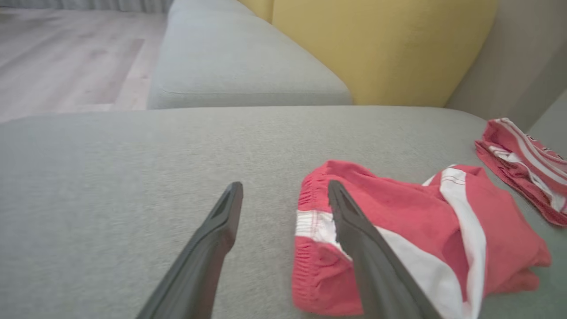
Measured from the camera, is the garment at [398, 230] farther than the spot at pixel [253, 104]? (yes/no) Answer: no
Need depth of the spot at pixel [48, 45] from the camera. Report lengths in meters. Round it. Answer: 1.47
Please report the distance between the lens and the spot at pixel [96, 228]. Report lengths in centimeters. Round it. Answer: 18
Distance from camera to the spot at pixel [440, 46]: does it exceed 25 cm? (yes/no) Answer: yes
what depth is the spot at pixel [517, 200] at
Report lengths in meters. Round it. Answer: 0.29
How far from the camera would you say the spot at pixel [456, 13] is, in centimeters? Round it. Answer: 49
